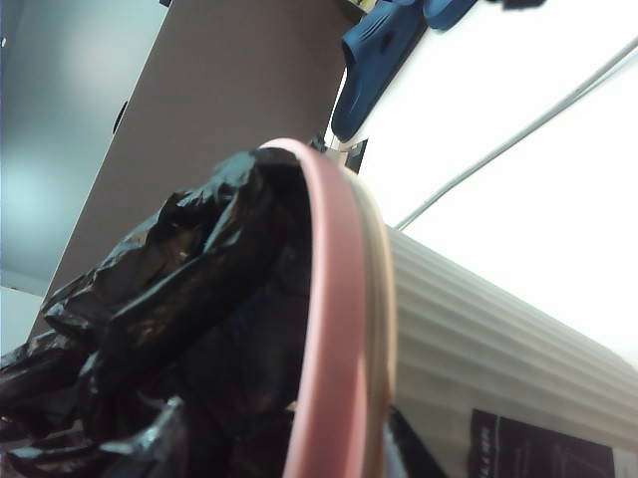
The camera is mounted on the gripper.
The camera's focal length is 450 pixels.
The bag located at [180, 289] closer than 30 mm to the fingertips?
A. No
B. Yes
A
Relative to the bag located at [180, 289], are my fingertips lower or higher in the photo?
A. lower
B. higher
A
